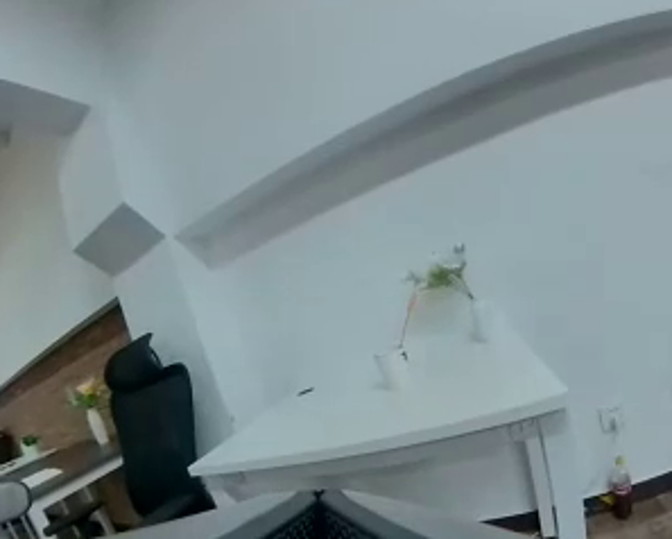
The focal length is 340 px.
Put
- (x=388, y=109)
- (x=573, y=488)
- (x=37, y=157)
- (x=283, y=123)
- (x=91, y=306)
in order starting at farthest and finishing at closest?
1. (x=37, y=157)
2. (x=91, y=306)
3. (x=283, y=123)
4. (x=388, y=109)
5. (x=573, y=488)

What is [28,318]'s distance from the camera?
6.200ft

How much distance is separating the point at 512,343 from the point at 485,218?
413 mm

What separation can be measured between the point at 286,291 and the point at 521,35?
1136mm

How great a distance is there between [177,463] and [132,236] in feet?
2.91

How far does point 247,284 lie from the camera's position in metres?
1.35

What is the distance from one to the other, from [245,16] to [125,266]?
1.13 meters

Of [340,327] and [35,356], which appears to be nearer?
[340,327]

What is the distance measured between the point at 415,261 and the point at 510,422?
70.0cm

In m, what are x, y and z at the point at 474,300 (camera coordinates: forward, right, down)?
(0.960, 0.402, 0.081)

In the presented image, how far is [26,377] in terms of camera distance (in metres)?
2.24

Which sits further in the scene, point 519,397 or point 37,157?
point 37,157

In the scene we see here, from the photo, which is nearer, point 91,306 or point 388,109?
point 388,109

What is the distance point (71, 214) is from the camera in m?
1.27

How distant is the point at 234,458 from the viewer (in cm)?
67.6

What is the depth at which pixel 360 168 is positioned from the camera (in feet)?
3.89

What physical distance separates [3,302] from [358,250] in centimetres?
293.0

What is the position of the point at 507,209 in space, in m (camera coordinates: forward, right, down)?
(1.017, 0.531, -0.196)

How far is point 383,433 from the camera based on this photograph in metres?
0.55

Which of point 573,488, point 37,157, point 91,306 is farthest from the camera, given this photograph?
point 37,157

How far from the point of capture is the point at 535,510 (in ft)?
3.04

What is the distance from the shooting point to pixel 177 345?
4.053 feet

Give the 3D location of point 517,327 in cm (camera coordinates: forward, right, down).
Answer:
(99.5, 56.8, 16.7)
